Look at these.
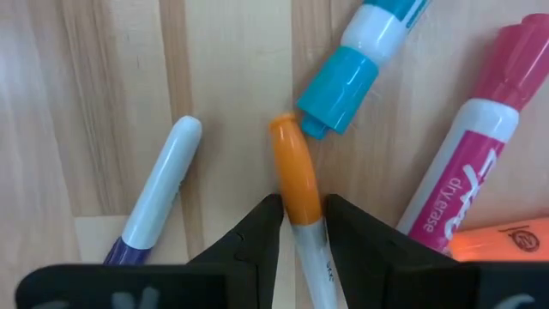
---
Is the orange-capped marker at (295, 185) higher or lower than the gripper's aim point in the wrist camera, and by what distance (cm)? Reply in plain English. The vertical component of the orange-capped marker at (295, 185)'s offset from the gripper axis, in the wrist image, is 1.7 centimeters up.
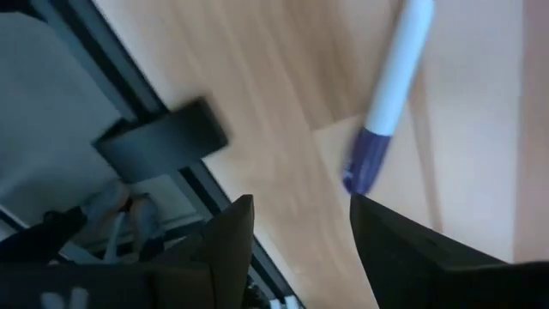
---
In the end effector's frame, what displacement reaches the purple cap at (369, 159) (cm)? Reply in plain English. Getting the fingertips onto the purple cap at (369, 159) requires moving 3.0 centimeters right, 1.1 centimeters up and 1.8 centimeters forward.
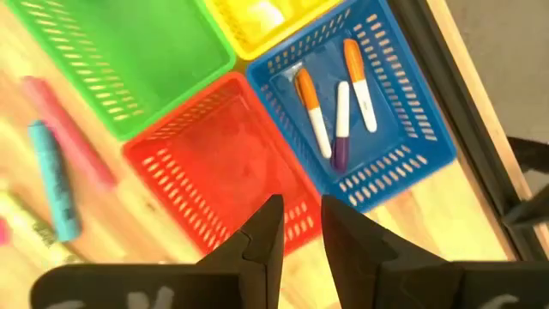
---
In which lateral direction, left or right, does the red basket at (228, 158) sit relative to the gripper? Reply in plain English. Compared with the jaws, the red basket at (228, 158) is off to the left.
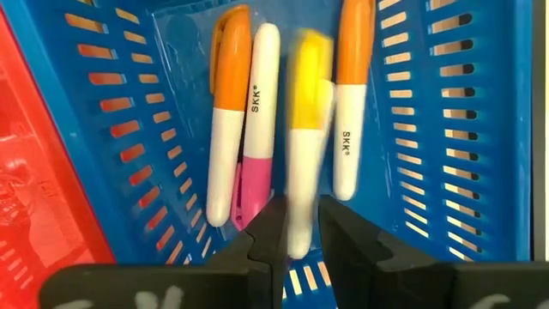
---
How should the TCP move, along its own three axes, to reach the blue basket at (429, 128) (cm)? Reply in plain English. The three-part move needed to put the fingertips on the blue basket at (429, 128) is 4.7 centimeters right, 2.9 centimeters up and 0.6 centimeters forward.
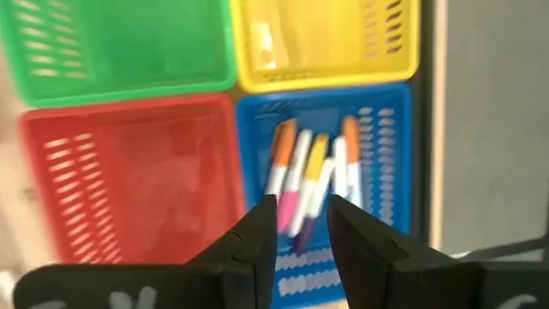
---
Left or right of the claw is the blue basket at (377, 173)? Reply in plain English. With the gripper as reference, the blue basket at (377, 173) sits to the right.
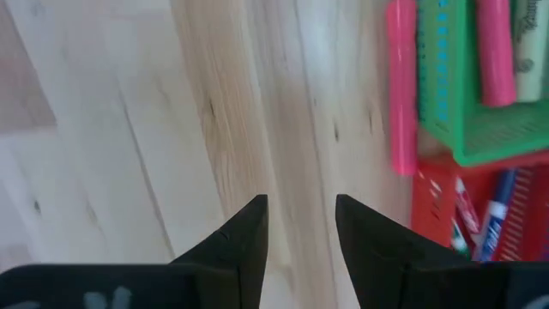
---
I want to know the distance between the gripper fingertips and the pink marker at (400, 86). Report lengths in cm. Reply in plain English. The pink marker at (400, 86) lies roughly 12.5 centimeters from the fingertips.
